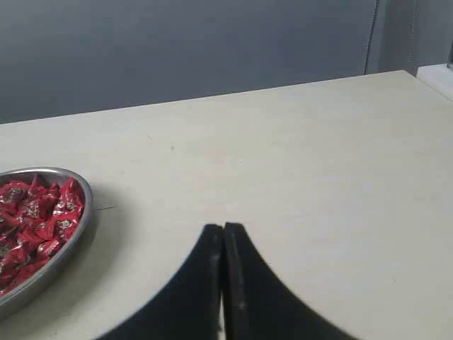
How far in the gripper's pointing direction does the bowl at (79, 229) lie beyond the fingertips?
Looks like 20 centimeters.

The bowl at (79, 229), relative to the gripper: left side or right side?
Left for the bowl at (79, 229).

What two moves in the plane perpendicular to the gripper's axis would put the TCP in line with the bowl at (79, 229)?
It's 14 centimeters to the left and 12 centimeters down.

